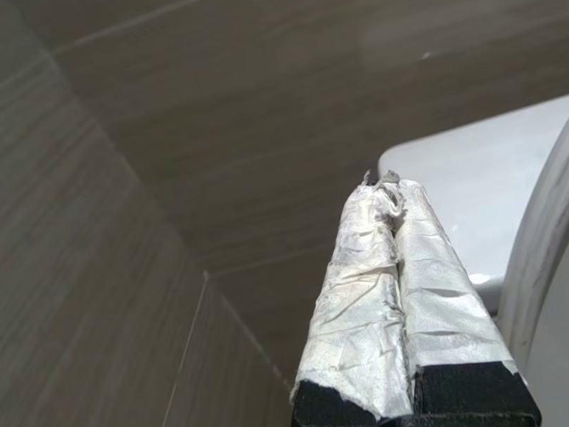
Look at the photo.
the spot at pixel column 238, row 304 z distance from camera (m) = 0.646
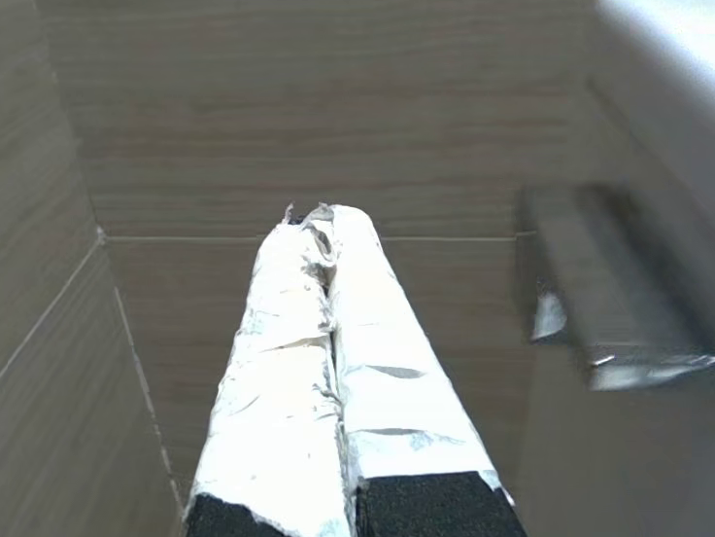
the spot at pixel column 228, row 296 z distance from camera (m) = 0.467
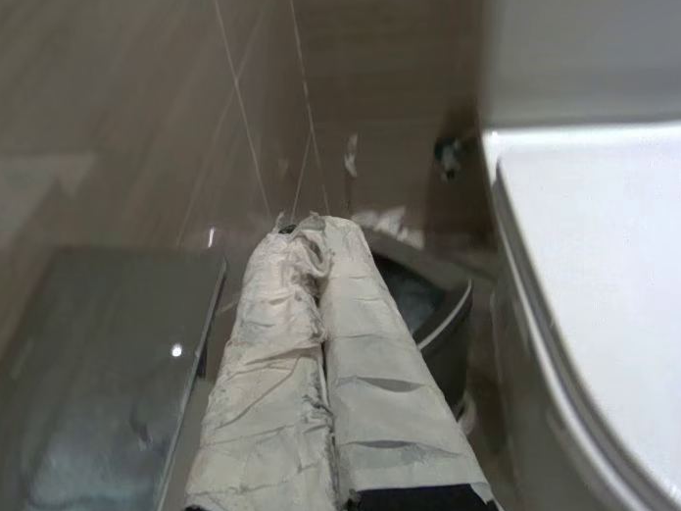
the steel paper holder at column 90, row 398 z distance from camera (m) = 0.278
